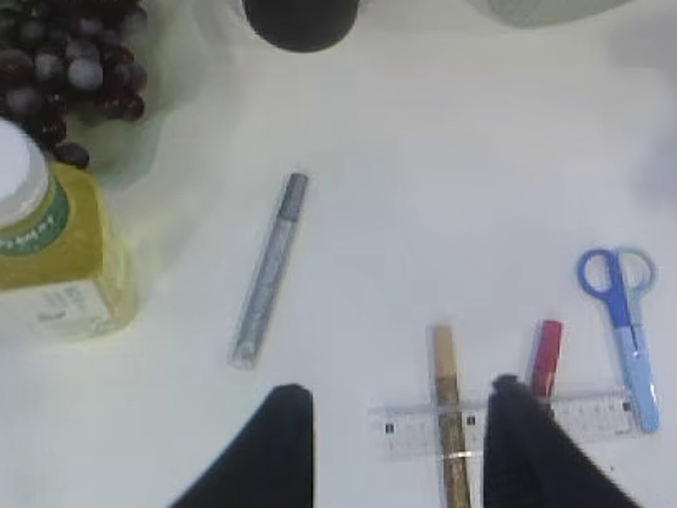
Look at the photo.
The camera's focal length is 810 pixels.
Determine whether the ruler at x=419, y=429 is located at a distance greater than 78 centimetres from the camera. no
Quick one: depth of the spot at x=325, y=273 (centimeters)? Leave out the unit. 51.5
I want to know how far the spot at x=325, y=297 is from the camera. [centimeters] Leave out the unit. 51.0
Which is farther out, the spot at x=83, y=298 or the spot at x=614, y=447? spot at x=614, y=447
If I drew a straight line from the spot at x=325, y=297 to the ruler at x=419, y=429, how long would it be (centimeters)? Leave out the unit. 9.9
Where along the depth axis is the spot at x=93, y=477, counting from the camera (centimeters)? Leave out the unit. 46.8
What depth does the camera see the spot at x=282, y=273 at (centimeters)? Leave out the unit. 51.0
